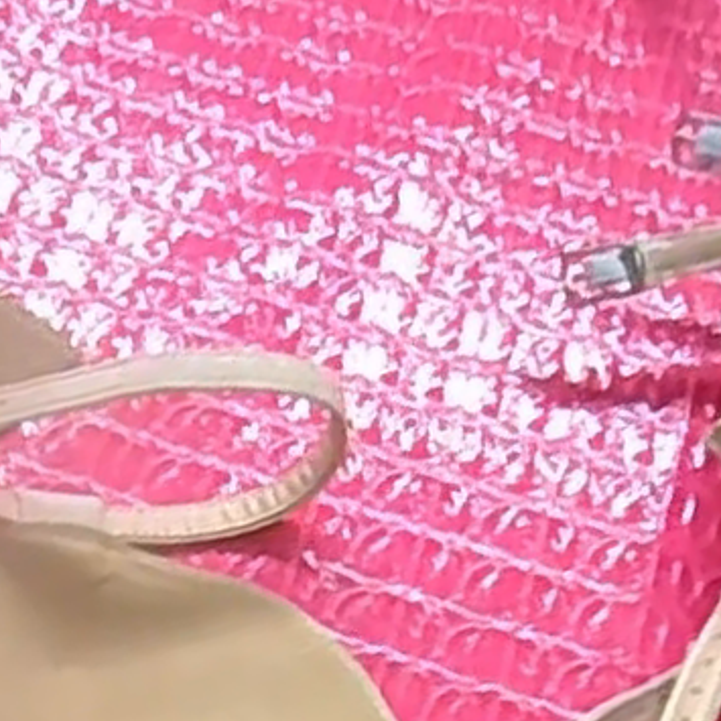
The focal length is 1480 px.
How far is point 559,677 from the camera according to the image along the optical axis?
1.100 ft

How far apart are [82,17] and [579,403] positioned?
18.0 cm

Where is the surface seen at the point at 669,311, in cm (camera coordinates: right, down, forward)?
(8.0, -1.2, 39.4)

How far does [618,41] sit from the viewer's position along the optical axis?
1.454 feet

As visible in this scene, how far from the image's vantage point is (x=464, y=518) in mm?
355

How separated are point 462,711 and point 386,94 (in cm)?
17.9

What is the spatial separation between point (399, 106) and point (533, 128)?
3.8cm

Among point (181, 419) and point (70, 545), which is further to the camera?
point (181, 419)

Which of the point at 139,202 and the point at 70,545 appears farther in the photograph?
the point at 139,202

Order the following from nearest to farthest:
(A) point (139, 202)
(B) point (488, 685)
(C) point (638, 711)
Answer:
1. (C) point (638, 711)
2. (B) point (488, 685)
3. (A) point (139, 202)

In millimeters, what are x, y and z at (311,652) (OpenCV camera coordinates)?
(-10, 63, 316)

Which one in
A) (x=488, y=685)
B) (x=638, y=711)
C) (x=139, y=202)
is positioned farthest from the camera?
(x=139, y=202)

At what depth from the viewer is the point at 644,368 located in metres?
0.382

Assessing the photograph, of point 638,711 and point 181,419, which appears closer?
point 638,711

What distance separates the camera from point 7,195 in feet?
1.285

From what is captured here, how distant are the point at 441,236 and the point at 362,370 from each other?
0.158 feet

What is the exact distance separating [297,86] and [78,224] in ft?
0.250

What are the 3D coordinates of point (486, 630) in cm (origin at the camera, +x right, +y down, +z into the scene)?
(2.9, 6.2, 34.0)

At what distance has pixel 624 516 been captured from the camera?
1.178 ft

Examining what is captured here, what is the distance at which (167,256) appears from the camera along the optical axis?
15.23 inches

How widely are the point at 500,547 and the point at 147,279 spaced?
114 millimetres

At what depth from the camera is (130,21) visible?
42.7cm

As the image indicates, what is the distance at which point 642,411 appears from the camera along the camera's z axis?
1.232ft
